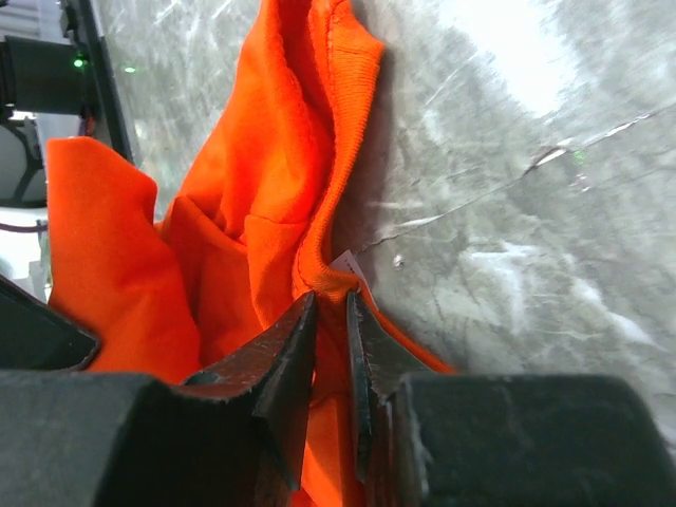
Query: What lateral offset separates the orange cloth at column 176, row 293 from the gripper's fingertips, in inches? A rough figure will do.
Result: Left 3 inches
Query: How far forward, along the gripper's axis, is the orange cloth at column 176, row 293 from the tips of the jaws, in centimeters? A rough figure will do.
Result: Roughly 2 centimeters
